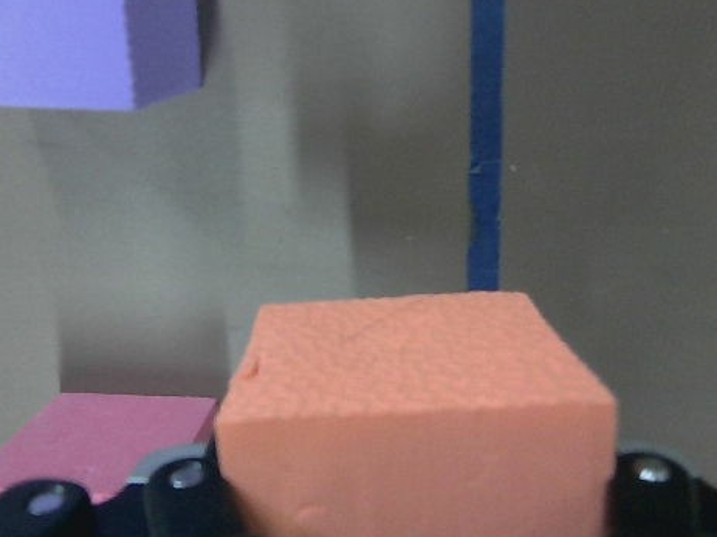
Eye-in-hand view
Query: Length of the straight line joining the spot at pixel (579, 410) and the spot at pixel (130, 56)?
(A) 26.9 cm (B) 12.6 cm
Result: (B)
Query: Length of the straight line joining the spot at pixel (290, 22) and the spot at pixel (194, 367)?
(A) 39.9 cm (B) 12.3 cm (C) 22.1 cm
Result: (B)
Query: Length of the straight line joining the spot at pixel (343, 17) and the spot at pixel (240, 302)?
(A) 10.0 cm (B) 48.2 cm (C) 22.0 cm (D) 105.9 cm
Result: (A)
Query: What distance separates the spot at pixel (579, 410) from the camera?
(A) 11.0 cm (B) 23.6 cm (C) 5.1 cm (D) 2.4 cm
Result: (A)
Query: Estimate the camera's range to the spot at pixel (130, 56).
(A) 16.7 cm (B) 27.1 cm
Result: (A)
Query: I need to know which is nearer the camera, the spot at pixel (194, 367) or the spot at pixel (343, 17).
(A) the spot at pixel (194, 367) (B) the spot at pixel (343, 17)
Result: (B)
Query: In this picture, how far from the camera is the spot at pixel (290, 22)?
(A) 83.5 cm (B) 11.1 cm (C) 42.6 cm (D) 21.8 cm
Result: (D)
